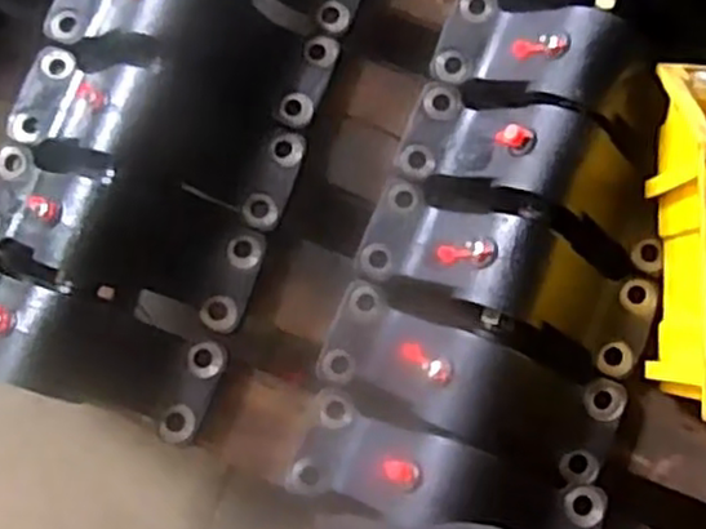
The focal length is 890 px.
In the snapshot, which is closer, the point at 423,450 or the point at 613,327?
the point at 423,450

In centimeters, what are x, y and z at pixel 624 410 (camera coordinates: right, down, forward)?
(19.8, 10.7, 64.3)

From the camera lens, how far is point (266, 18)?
687 mm

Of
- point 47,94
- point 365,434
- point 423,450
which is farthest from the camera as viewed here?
point 47,94

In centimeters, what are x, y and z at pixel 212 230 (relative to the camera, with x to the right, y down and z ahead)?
(-10.6, -2.6, 68.2)

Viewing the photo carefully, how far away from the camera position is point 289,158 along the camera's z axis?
694 mm

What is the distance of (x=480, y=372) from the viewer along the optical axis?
1.946 ft

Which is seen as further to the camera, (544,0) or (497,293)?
(544,0)

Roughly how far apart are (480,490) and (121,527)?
1.232 feet

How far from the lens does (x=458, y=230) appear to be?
0.635 m

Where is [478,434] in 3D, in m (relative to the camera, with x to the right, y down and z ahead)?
(0.084, 0.114, 0.596)

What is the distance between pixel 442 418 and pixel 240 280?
192 millimetres

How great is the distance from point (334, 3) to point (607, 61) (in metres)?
0.220

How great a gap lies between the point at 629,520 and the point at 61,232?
17.92 inches

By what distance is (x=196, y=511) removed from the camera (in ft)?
2.633

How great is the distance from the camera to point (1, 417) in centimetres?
84.8

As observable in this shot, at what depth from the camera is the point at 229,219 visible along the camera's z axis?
2.243 feet

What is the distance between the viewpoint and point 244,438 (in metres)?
0.691

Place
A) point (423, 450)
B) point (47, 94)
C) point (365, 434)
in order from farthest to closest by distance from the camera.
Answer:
point (47, 94)
point (365, 434)
point (423, 450)

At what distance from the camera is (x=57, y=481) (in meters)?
0.839

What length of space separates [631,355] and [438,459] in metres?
0.183

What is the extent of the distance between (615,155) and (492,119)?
94 millimetres
